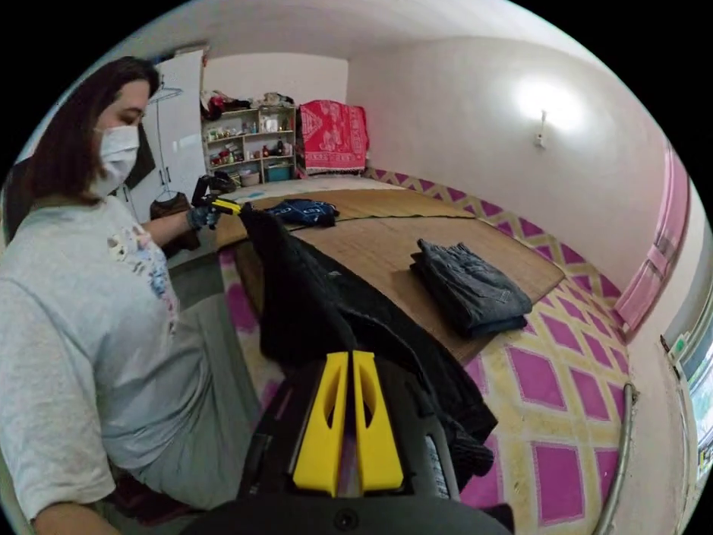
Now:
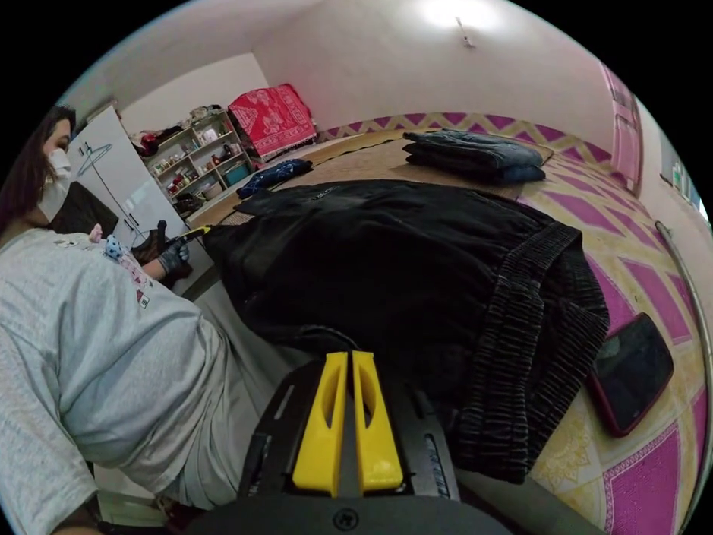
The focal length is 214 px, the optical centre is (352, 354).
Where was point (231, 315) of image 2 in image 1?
[211, 350]
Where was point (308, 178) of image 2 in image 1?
[324, 239]
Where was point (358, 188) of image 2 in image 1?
[351, 290]
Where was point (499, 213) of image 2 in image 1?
[435, 385]
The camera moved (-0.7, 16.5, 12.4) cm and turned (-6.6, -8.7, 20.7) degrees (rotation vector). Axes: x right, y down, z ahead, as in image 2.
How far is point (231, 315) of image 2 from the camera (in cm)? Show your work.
In image 1: (211, 350)
Lens distortion: too large to triangulate
Depth by eye: about 53.1 cm
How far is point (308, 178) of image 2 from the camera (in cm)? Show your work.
In image 1: (324, 239)
Lens distortion: too large to triangulate
Depth by eye: about 67.5 cm
